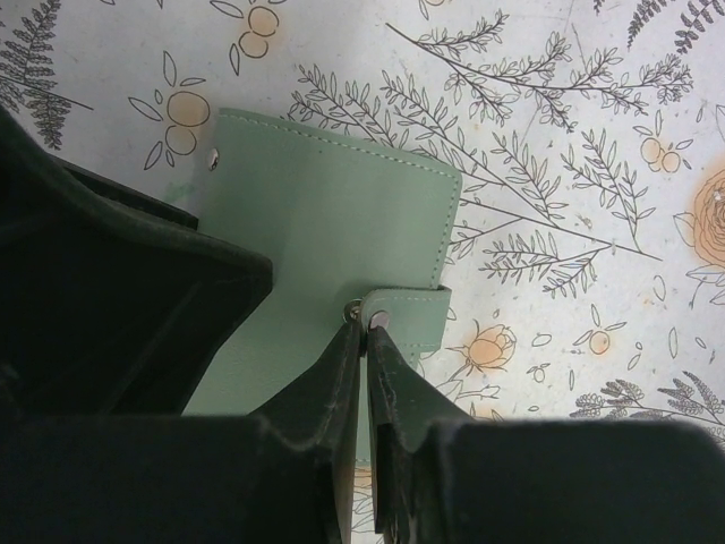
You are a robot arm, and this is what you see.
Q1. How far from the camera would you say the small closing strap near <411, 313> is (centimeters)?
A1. About 16.2 centimetres.

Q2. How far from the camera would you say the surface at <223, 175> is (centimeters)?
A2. About 14.7 centimetres.

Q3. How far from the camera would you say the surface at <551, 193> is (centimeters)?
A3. About 18.2 centimetres.

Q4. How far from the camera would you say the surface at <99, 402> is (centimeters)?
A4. About 9.2 centimetres.

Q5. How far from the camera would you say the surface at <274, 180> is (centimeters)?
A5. About 14.8 centimetres.

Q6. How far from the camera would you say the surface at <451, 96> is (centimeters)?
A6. About 17.0 centimetres.

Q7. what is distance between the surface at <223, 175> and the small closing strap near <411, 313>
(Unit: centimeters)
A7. About 7.3 centimetres.

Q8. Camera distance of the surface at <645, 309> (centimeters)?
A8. About 19.5 centimetres.

